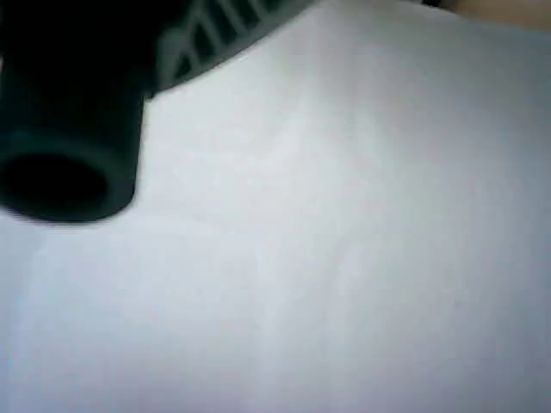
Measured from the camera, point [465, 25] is 7.6 inches away.
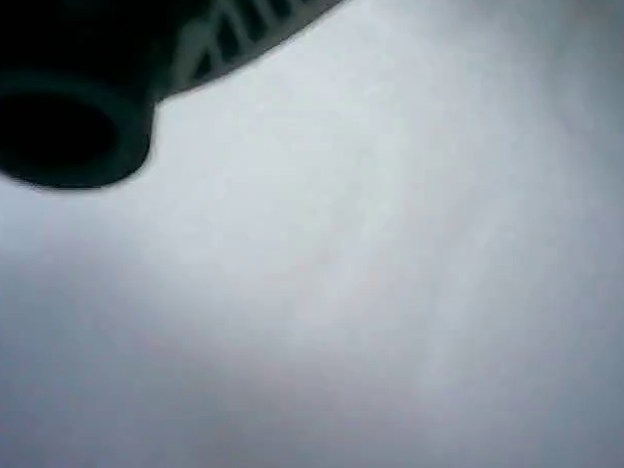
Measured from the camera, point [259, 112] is 6.3 inches away.
